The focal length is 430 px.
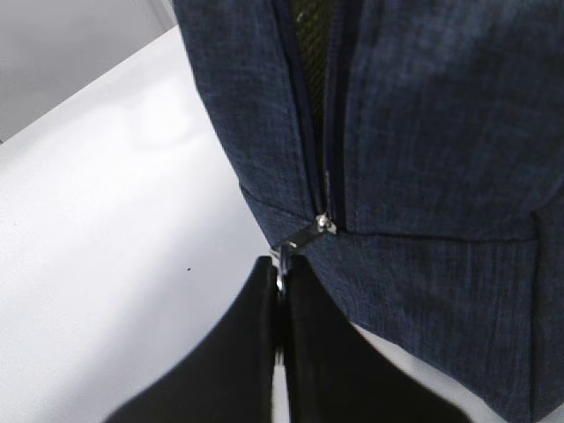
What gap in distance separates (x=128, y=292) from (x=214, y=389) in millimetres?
249

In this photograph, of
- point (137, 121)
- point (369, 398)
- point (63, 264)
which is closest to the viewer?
point (369, 398)

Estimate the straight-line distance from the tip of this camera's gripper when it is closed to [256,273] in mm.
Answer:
18

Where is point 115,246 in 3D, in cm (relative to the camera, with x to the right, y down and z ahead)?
(-12.9, 3.9, 33.2)

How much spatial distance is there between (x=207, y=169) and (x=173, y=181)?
0.032 m

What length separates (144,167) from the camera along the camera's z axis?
40.2cm

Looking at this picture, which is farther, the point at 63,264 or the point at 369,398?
the point at 63,264

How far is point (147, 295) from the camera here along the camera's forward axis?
0.282m

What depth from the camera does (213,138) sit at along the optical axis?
1.292ft

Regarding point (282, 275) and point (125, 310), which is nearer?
point (282, 275)

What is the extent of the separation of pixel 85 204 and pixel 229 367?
0.367 m

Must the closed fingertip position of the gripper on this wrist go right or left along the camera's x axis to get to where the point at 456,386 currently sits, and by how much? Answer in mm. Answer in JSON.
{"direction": "right", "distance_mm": 72}

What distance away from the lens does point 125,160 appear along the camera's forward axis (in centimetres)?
42.5

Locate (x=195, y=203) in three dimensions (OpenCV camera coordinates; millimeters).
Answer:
(-69, 6, 334)

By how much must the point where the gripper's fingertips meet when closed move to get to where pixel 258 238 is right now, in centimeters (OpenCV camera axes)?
(-1.5, 0.3, 16.1)

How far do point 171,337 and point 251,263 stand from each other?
62mm

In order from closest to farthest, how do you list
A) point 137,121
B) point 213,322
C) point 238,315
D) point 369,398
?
1. point 369,398
2. point 238,315
3. point 213,322
4. point 137,121

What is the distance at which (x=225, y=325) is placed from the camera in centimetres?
8.4

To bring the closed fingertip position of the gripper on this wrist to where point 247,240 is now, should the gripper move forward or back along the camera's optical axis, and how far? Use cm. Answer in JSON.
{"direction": "forward", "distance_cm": 16.3}

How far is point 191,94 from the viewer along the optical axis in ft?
1.578

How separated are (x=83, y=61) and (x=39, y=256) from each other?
19.00 inches

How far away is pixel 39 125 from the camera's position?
59.1 cm

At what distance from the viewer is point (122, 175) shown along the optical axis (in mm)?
406

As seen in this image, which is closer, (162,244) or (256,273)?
(256,273)

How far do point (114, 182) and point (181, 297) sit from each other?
0.588ft

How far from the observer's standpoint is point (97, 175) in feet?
1.393

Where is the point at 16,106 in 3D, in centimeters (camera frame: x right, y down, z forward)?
(-40.2, -13.4, 65.5)
